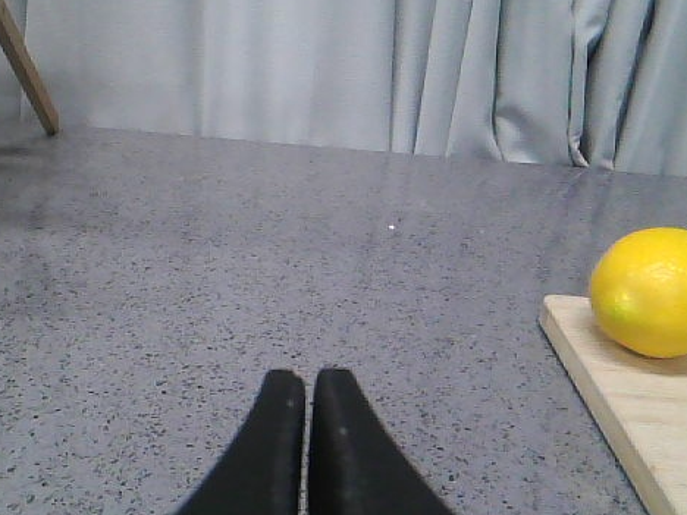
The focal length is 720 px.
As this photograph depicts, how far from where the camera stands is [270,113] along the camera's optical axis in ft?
2.379

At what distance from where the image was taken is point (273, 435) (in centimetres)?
9.0

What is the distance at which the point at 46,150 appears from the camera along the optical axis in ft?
2.086

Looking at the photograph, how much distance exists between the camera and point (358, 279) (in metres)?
0.475

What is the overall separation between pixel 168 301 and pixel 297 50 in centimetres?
35.9

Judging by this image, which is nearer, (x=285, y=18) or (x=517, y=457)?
(x=517, y=457)

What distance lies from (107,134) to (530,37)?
0.419 m

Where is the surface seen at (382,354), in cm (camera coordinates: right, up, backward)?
(2.1, -5.2, -39.8)

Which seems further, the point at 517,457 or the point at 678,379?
the point at 678,379

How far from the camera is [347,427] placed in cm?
9.3

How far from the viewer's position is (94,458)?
0.994ft

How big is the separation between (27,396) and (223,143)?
41.4 centimetres

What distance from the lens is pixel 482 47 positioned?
691 mm

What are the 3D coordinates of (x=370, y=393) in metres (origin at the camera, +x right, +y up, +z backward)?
(0.013, -0.067, -0.364)

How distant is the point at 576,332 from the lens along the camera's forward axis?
40.5cm

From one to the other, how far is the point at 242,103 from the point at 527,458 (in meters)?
0.494

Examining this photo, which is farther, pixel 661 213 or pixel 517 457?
pixel 661 213

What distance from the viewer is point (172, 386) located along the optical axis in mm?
352

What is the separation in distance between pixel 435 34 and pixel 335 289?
34.2 centimetres

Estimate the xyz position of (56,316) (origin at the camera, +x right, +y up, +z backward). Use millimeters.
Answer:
(-158, -32, -396)

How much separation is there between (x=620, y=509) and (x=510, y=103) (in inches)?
19.72

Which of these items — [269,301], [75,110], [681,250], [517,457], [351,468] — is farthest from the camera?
[75,110]

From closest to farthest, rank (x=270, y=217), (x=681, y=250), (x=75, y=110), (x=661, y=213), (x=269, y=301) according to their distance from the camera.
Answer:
(x=681, y=250) < (x=269, y=301) < (x=270, y=217) < (x=661, y=213) < (x=75, y=110)
